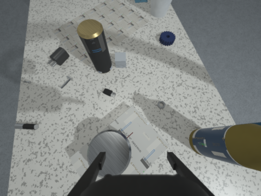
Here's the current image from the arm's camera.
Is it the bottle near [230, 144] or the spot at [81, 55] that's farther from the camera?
the spot at [81, 55]
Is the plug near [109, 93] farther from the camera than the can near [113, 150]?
yes
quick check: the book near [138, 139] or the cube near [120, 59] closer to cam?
the book
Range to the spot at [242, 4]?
about 1641 mm
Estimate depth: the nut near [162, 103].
about 299 mm
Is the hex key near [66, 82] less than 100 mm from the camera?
no
